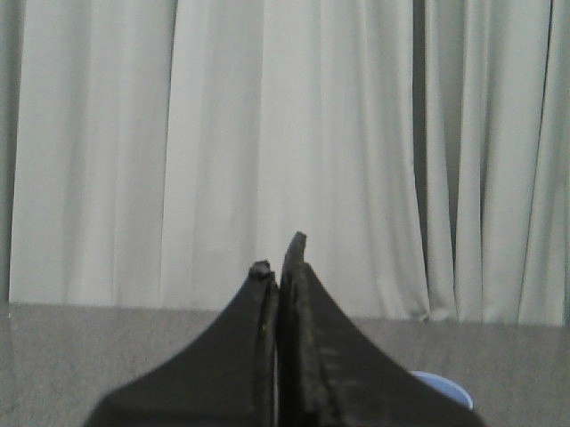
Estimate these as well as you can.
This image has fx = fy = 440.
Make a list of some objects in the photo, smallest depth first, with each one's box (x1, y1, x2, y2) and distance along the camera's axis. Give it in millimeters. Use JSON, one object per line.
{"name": "blue plate", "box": [411, 371, 474, 409], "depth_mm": 440}
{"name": "white curtain", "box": [10, 0, 570, 324], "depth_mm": 834}

